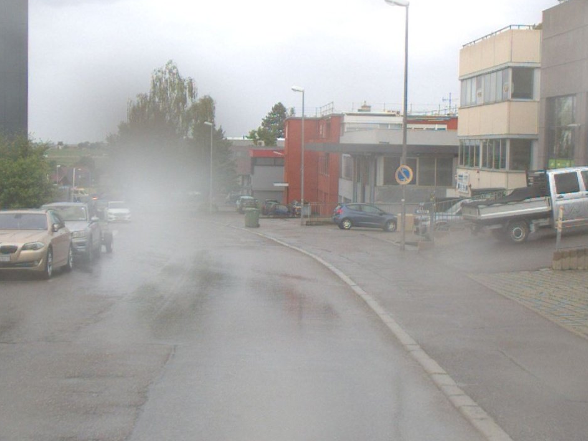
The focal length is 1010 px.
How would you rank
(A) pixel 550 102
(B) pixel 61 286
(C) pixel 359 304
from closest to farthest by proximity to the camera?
(C) pixel 359 304, (B) pixel 61 286, (A) pixel 550 102

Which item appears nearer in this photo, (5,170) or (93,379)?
(93,379)

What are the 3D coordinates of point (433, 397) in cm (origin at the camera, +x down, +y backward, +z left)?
(143, -854, -118)

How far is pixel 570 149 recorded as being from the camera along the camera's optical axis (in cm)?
3983

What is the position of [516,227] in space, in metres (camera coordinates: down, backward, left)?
(0.19, -29.96, -6.60)

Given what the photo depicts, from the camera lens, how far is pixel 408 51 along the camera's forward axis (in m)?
33.0

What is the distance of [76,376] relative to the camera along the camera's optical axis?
8952mm

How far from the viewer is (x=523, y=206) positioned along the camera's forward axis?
98.0 ft

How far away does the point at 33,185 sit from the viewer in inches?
1443

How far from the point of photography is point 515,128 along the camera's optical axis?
48.4 meters

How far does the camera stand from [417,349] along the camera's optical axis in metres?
11.1

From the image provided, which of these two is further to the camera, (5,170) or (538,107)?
(538,107)

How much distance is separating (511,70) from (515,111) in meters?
1.87

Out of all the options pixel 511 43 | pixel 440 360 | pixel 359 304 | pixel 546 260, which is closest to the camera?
pixel 440 360

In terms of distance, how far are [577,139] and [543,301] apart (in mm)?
24524

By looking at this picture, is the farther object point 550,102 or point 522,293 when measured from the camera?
point 550,102

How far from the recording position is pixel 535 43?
158ft

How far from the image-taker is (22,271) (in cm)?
2095

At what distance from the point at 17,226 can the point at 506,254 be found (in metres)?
12.8

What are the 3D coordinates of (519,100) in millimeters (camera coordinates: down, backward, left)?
(-5466, -48328, -10768)

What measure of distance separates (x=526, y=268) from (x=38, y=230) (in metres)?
11.1

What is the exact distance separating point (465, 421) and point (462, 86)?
52018 millimetres

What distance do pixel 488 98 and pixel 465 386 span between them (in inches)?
1757
